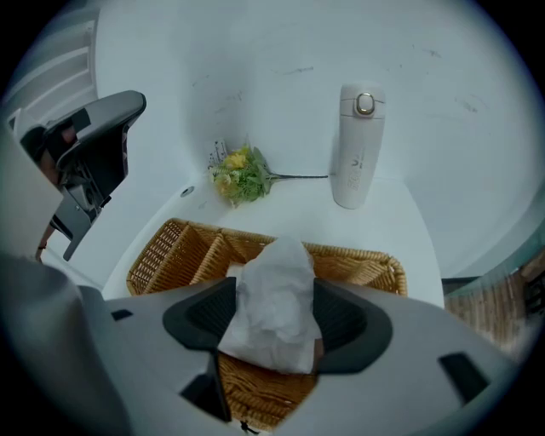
**Who's farther from the camera here, the spot at pixel (299, 152) or the wicker basket at (166, 248)?**
the spot at pixel (299, 152)

**The spot at pixel (309, 128) — depth?**
approximately 24.4 cm

**The spot at pixel (171, 277) and the spot at pixel (250, 114): which of them is farther from the lens?**
the spot at pixel (250, 114)

**Say which is more distant from the camera: the white flask at (357, 148) or the spot at pixel (344, 246).**
the spot at pixel (344, 246)

**Which is closer to the camera if you compare the spot at pixel (203, 226) and the spot at pixel (372, 191)?**
the spot at pixel (203, 226)

